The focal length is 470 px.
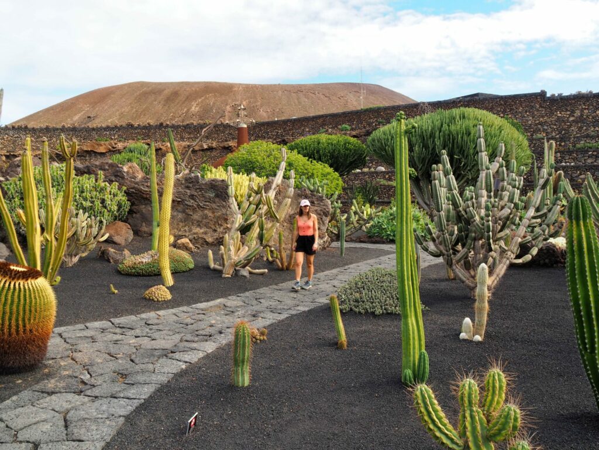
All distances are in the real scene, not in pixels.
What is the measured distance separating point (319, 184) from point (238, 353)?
10.1m

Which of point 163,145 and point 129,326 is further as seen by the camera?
point 163,145

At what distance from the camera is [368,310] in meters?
5.63

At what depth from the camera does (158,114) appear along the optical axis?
200ft

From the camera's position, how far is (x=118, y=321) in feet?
17.9

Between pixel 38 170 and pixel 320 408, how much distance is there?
33.3 feet

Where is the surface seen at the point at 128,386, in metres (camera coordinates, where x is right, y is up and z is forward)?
(-1.35, -1.27, 3.69)

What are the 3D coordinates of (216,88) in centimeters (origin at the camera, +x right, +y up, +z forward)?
(-1198, 1976, 6781)

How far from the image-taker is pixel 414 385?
11.2 ft

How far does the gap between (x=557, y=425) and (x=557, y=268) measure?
6313mm

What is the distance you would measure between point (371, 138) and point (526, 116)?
1369cm

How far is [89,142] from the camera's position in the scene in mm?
31000

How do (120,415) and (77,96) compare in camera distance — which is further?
(77,96)

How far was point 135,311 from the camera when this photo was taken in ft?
19.4

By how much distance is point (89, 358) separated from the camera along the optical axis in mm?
4305

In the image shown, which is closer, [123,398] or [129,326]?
[123,398]

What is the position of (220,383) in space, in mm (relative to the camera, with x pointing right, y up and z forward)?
(-620, -1247, 3695)

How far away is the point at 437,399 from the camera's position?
128 inches

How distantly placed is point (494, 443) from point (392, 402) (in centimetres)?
98

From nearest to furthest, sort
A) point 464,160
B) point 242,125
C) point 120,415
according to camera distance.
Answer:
point 120,415
point 464,160
point 242,125

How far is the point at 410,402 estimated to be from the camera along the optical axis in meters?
3.23

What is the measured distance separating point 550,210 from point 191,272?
576cm

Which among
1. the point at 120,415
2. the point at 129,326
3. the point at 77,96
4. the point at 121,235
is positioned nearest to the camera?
the point at 120,415
